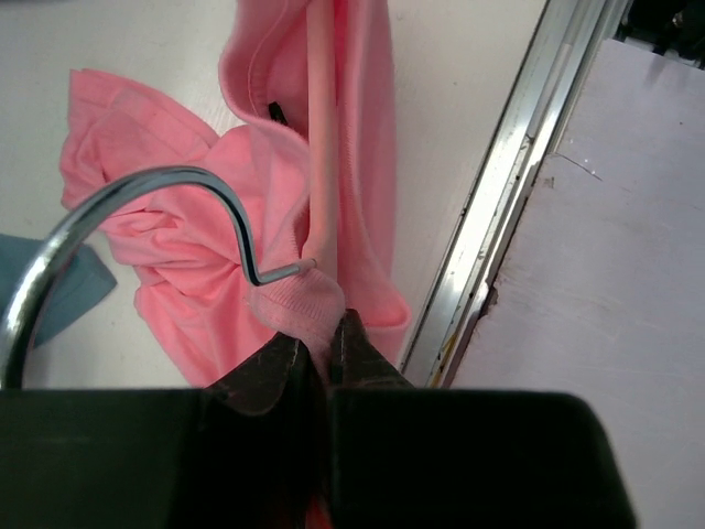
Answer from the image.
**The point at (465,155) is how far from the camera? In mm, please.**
335 millimetres

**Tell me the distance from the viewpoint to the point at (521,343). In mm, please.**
338 millimetres

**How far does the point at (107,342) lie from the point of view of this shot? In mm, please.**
381 millimetres

